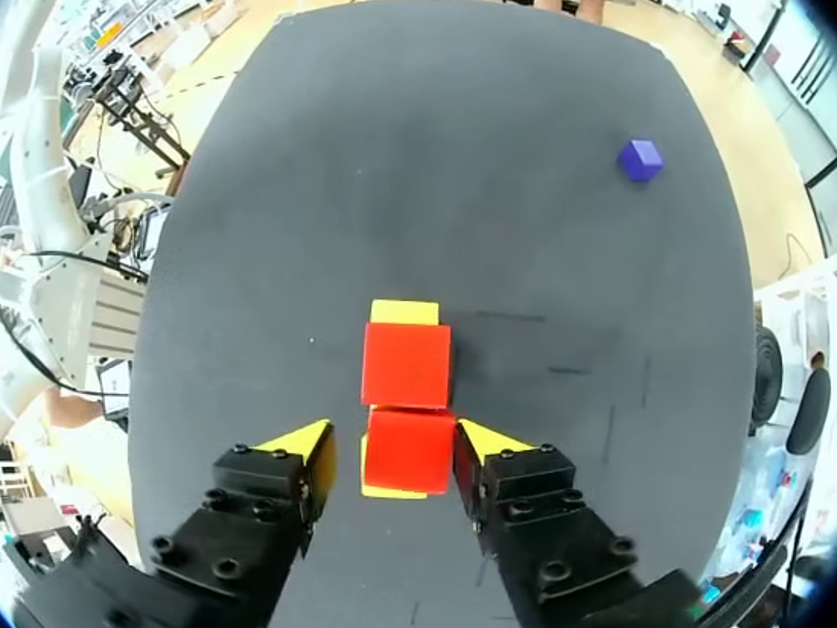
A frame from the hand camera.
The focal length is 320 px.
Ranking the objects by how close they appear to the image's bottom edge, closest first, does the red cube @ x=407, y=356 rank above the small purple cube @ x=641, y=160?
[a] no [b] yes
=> b
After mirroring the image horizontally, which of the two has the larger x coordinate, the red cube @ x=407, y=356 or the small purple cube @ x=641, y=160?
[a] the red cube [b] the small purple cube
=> a
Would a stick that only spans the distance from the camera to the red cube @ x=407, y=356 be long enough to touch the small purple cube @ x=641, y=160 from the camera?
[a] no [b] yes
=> a
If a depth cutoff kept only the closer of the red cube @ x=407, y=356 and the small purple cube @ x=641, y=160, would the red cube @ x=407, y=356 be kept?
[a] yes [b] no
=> a
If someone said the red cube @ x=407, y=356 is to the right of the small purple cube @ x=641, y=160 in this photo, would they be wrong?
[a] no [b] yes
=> b
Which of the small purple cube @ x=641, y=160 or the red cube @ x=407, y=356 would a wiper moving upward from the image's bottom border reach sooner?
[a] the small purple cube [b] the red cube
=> b
